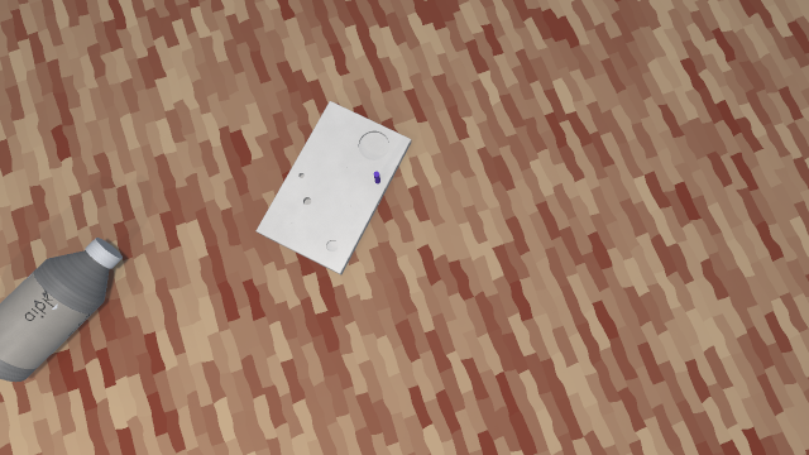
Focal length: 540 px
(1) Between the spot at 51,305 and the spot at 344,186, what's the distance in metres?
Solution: 0.28
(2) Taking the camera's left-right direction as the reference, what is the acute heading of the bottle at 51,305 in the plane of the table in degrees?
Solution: 48
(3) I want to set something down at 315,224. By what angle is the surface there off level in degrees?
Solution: 0
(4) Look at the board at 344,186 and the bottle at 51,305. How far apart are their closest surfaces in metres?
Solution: 0.13
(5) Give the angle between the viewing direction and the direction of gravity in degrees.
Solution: 12
